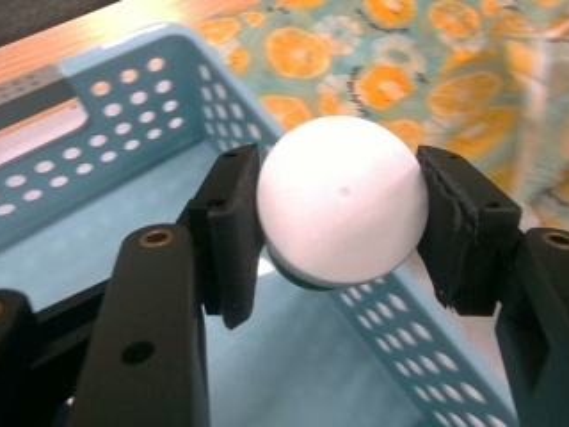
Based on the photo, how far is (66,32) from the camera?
331 millimetres

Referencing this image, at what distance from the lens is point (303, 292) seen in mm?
228

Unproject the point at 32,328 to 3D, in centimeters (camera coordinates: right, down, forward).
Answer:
(-4.0, 1.8, 6.4)

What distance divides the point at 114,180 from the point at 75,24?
0.582ft

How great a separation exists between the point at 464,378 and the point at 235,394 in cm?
11.6

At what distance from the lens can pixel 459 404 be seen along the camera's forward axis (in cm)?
16.2

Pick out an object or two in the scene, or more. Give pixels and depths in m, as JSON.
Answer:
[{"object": "small bottle", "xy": [342, 212], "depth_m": 0.081}]

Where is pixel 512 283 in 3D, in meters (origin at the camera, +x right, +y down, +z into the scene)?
(0.045, 0.014, 0.073)

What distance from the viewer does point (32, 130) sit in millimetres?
258

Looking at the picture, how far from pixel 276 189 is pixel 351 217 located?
1.7cm

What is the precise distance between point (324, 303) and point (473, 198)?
16.2 centimetres

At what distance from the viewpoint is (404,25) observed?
12.56 inches

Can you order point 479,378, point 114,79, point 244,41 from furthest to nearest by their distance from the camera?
point 244,41 > point 114,79 > point 479,378

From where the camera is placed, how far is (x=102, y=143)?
0.22m

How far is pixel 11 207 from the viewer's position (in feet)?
0.72

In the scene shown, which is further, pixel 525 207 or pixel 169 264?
pixel 525 207

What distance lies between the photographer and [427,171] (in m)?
0.09

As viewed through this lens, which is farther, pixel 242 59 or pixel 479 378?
pixel 242 59
